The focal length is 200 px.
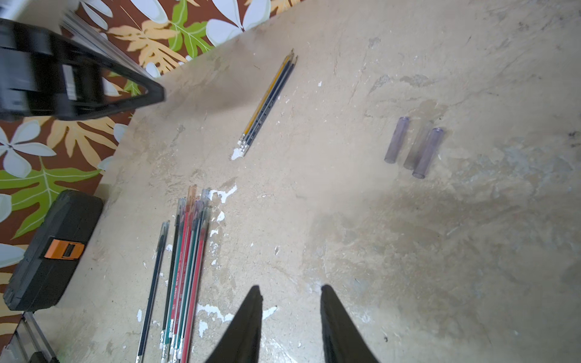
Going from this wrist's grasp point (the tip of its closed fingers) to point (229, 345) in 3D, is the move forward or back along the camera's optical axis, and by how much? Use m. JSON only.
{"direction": "back", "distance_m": 0.034}

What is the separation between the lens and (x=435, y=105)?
206mm

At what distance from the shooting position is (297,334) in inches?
7.59

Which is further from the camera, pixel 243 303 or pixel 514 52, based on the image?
pixel 514 52

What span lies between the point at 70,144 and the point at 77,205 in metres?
0.246

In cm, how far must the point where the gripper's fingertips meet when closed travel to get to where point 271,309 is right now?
14.2

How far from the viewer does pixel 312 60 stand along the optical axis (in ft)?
1.076

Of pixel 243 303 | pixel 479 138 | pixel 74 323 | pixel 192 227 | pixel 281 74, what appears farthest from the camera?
pixel 74 323

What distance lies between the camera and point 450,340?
0.143 metres

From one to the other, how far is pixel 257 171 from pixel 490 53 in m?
0.283

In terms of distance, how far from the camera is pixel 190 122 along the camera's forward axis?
1.508 feet

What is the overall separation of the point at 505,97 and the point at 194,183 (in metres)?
0.413

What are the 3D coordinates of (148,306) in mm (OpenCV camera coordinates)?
(-210, 175, 303)

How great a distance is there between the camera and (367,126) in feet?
0.774

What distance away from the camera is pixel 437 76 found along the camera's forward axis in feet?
0.710

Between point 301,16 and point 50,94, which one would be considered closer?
point 50,94

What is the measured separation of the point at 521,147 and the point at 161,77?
870mm

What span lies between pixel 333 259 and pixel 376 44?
0.265 metres

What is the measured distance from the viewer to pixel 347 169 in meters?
0.228

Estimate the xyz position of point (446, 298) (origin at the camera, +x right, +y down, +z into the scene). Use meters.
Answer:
(0.117, 0.082, 0.151)

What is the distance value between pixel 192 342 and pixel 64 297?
1.459 feet

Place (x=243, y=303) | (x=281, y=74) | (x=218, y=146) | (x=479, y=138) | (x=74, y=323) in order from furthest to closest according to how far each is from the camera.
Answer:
(x=74, y=323) > (x=218, y=146) > (x=281, y=74) > (x=479, y=138) > (x=243, y=303)

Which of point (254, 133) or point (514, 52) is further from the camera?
point (254, 133)

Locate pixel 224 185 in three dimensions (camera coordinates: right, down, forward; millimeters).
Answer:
(-102, 6, 323)

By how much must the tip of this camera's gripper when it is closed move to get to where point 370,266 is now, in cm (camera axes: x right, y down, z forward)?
(7.2, 2.1, 8.8)

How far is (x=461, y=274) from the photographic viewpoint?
152mm

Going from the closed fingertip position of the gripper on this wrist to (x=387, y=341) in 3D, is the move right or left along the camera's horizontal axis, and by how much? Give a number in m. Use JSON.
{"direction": "right", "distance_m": 0.076}
